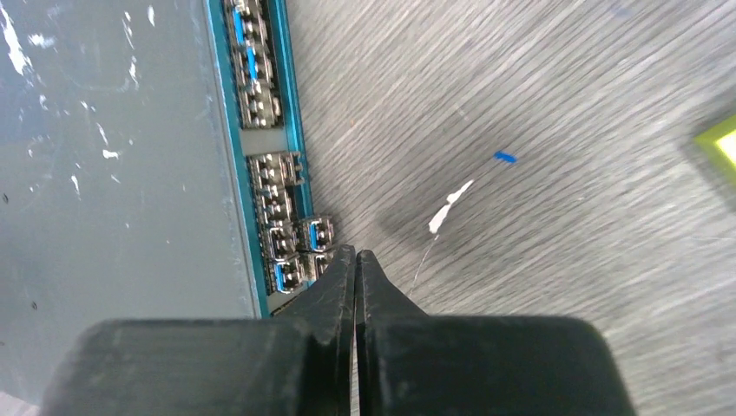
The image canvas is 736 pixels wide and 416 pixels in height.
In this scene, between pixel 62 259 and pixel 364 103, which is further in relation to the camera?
pixel 62 259

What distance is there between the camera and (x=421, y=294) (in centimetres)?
16.1

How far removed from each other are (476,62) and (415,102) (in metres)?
0.03

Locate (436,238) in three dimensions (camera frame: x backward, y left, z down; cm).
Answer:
(-15.3, -3.0, 1.1)

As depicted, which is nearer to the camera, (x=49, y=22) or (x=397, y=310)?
(x=397, y=310)

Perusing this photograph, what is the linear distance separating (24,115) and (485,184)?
0.761ft

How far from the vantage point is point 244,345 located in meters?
0.03

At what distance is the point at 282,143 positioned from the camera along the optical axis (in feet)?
0.53

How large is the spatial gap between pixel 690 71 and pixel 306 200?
140mm

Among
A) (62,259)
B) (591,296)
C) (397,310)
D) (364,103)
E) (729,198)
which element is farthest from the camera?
(62,259)

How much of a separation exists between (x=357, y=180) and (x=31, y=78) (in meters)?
0.17

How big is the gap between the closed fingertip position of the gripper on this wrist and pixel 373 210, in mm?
24

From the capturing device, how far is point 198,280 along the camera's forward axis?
0.547 ft

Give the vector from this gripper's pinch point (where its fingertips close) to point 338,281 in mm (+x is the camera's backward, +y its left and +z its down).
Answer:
(44, 4, 1)

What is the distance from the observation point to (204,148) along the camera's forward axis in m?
0.15

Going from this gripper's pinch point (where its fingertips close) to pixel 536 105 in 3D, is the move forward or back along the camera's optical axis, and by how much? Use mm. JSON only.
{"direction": "back", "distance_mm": 22}

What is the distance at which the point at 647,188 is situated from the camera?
118 millimetres

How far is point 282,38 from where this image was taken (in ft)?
0.52

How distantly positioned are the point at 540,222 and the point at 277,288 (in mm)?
106

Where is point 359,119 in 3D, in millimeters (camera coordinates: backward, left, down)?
(-157, 2, -39)

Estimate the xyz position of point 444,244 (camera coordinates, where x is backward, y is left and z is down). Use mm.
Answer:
(-152, -33, 13)

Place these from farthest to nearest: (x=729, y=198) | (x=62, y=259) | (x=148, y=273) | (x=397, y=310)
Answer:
(x=62, y=259), (x=148, y=273), (x=729, y=198), (x=397, y=310)

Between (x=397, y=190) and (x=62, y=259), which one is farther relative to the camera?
(x=62, y=259)

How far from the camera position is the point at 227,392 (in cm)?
3.1

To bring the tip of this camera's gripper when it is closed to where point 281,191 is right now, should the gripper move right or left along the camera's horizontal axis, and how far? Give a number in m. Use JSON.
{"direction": "left", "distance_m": 0.030}

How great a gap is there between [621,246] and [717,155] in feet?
0.12

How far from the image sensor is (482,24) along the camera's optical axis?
130 millimetres
